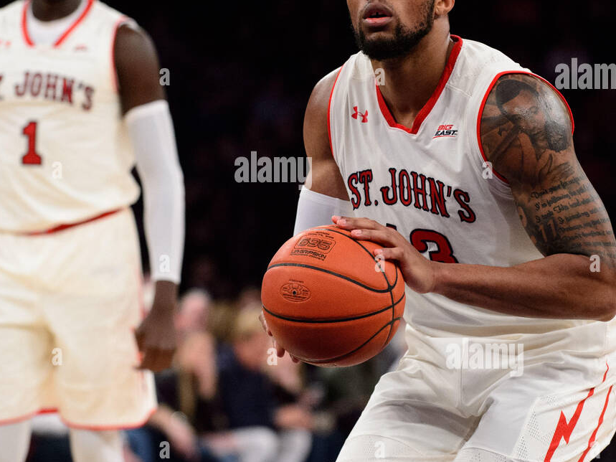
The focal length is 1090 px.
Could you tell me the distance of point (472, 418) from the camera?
9.25 feet

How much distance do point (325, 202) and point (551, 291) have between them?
861 millimetres

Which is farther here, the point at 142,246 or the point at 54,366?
the point at 142,246

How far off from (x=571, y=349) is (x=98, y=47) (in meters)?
2.28

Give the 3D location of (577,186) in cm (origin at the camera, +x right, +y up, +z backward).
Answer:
(63, 10, -255)

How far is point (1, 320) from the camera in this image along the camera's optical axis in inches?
155

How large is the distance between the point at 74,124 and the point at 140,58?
0.36 metres

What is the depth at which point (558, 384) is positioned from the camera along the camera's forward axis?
2.71m

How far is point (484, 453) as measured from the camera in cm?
262

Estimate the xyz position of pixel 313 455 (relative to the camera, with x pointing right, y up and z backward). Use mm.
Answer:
(29, -1156, -5635)

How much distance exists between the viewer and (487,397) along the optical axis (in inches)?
108

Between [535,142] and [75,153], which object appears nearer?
[535,142]

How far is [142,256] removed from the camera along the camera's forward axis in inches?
300

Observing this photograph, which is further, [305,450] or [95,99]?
[305,450]

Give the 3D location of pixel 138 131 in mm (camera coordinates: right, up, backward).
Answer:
(-650, 382, -4145)

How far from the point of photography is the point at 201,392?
5.40 m

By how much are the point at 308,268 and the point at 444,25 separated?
0.84 meters

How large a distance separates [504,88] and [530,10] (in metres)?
5.81

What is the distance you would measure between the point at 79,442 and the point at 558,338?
6.46ft

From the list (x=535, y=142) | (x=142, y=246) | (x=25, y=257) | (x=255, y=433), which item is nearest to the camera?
(x=535, y=142)

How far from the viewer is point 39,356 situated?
399cm

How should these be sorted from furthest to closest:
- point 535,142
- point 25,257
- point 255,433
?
point 255,433 > point 25,257 > point 535,142

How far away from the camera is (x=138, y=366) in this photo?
4.07 meters
